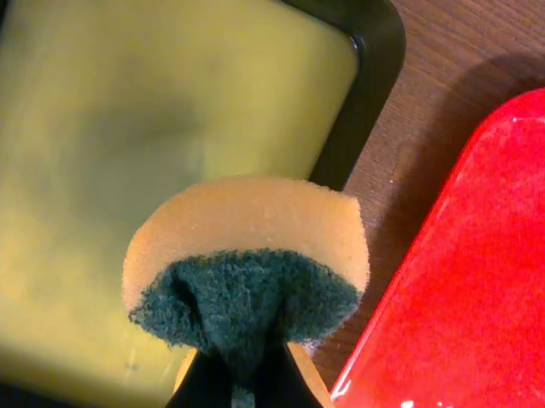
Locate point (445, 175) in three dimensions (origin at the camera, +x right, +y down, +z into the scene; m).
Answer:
(0.100, -0.017, 0.220)

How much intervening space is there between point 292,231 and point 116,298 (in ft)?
0.56

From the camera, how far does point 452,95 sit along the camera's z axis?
0.21m

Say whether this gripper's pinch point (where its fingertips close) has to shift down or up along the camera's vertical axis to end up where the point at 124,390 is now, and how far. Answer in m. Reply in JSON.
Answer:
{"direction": "down", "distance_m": 0.080}

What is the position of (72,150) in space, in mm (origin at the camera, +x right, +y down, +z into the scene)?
(-106, -29, 188)

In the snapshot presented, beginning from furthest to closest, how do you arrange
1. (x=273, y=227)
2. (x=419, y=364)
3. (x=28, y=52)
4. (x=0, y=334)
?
1. (x=419, y=364)
2. (x=0, y=334)
3. (x=28, y=52)
4. (x=273, y=227)

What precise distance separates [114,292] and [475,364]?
231 mm

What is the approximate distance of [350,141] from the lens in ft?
0.60

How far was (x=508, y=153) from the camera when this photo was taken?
8.62 inches

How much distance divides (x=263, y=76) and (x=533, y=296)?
0.21 meters

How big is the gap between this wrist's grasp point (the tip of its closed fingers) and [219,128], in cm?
12.7

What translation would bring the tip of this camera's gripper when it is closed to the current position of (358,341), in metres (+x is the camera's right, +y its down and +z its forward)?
(0.058, 0.048, 0.126)

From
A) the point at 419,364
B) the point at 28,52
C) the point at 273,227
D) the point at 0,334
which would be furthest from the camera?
the point at 419,364

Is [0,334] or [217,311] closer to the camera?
[217,311]

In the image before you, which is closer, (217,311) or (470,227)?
(217,311)

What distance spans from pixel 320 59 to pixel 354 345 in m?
0.17

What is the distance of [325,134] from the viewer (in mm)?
203

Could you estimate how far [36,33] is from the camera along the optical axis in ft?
0.57

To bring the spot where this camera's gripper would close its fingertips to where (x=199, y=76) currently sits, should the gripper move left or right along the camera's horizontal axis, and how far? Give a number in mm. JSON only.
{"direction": "left", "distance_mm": 31}

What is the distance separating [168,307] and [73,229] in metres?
0.15

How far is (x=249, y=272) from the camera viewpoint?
0.231 ft

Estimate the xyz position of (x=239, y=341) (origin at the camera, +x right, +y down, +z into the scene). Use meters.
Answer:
(-0.007, 0.027, 0.073)

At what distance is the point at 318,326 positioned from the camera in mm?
81

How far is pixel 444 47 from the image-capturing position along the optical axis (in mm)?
206

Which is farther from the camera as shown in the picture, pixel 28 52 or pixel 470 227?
pixel 470 227

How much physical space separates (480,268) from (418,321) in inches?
1.96

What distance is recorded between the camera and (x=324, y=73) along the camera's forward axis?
19.6cm
